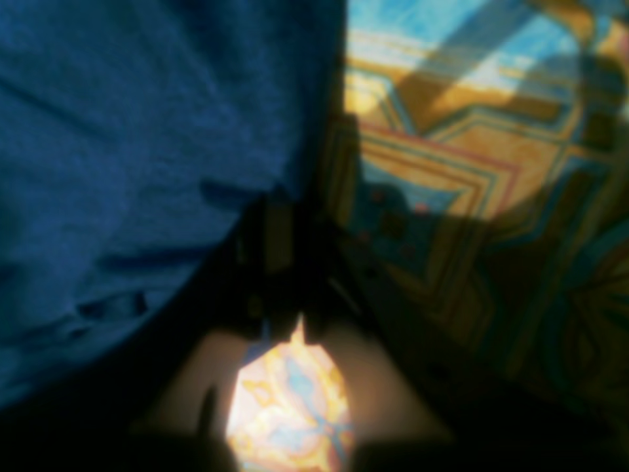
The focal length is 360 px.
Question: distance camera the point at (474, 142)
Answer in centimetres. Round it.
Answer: around 9cm

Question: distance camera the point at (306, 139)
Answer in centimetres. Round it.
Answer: around 10cm

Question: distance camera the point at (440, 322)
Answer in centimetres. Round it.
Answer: around 11cm

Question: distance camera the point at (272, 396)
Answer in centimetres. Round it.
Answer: around 15cm

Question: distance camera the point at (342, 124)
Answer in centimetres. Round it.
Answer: around 10cm

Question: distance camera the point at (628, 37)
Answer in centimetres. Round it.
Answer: around 8cm

